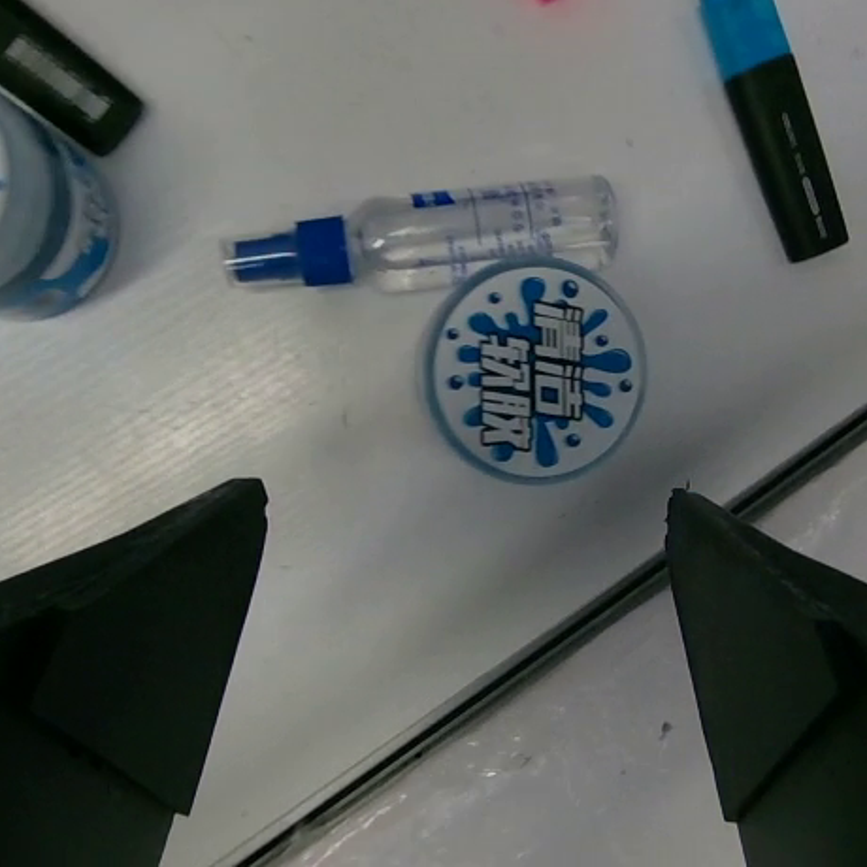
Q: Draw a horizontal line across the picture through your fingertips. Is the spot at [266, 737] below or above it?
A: below
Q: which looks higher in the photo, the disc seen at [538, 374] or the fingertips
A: the disc seen at [538, 374]
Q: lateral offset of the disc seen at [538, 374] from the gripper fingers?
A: 0.019 meters right
